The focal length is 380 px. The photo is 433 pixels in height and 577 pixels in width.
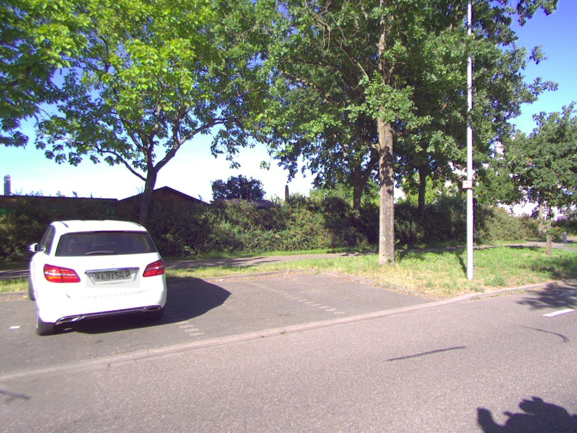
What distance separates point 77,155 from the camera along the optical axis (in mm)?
16321

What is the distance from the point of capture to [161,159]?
1571cm

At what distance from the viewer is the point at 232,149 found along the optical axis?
20299 millimetres

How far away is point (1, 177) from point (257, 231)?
13911 millimetres

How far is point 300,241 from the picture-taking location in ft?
58.9

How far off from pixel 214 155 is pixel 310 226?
19.7ft

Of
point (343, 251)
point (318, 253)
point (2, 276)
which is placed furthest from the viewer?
point (343, 251)

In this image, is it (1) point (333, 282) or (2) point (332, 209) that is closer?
(1) point (333, 282)

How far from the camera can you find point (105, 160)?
1640cm

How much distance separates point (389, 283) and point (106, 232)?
21.5 ft

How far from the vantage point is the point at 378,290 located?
873cm

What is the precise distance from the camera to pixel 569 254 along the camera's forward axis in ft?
48.5

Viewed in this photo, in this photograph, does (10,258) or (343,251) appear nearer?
(10,258)

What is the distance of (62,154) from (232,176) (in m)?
12.2

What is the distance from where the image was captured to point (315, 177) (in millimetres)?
23503

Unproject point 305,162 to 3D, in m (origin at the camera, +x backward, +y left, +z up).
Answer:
(-21.40, -0.96, 2.91)

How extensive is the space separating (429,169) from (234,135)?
515 inches

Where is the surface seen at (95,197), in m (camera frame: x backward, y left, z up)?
(-14.60, 7.67, 0.73)

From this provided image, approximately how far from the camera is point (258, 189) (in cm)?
2748

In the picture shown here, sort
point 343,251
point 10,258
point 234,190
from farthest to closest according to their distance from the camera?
point 234,190, point 343,251, point 10,258

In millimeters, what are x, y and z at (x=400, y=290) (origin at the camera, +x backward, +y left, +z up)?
(-8660, -2514, -1614)

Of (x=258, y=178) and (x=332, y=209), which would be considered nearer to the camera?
(x=332, y=209)

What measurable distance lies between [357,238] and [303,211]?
12.5 ft
